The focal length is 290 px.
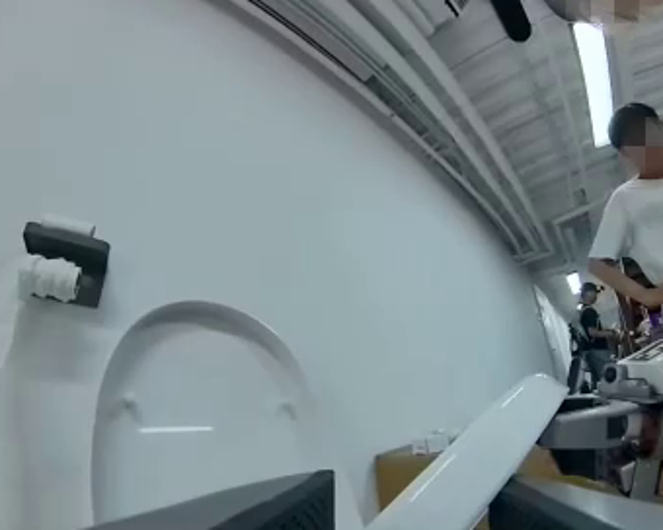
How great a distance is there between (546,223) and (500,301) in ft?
4.395

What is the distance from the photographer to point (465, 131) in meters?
1.970

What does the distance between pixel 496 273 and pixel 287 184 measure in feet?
7.118

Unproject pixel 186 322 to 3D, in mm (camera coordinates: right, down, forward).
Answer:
(-233, 82, 465)

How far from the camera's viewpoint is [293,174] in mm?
1118

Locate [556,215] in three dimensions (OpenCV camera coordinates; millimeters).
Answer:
(2403, -678, 2691)

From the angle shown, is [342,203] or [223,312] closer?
[223,312]

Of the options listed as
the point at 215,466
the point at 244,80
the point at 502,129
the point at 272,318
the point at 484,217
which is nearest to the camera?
the point at 215,466

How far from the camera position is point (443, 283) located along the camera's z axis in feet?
5.255

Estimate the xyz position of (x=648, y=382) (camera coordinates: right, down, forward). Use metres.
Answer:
(0.266, 0.088, 0.145)

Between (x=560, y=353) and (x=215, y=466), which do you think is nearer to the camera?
(x=215, y=466)

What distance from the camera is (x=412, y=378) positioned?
1.065 m

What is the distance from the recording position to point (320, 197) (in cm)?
116.9

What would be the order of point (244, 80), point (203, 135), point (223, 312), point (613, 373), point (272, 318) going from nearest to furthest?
1. point (613, 373)
2. point (223, 312)
3. point (272, 318)
4. point (203, 135)
5. point (244, 80)

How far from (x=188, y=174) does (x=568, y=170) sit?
3161 mm

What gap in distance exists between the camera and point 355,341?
959mm

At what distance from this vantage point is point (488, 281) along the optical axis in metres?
2.215

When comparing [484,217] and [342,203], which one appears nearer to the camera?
[342,203]

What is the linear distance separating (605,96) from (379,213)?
1.803 meters

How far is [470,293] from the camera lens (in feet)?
6.033

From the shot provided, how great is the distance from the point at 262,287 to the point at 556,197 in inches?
128.69

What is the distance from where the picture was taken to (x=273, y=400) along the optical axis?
0.486 meters

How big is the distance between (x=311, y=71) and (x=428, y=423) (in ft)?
6.009
